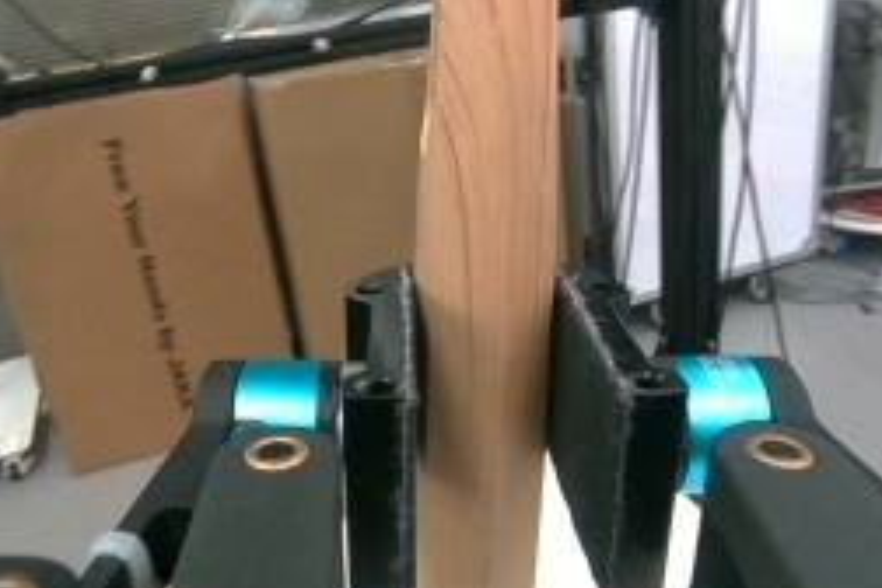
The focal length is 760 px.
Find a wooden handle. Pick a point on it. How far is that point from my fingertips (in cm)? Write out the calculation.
Where the fingertips would meet: pixel (462, 347), depth ~ 11.2 cm
Wooden handle: pixel (488, 180), depth ~ 9.4 cm
Forward = object depth - fingertip depth = 9.4 - 11.2 = -1.8 cm
Right of the fingertips ~ 0.2 cm
Down from the fingertips ~ -2.2 cm
Distance = sqrt(forward**2 + right**2 + down**2) = sqrt((-1.8)**2 + 0.2**2 + (-2.2)**2) = 2.8 cm
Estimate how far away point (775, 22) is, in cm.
211.5
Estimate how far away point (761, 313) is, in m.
2.294
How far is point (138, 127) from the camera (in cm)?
171.7
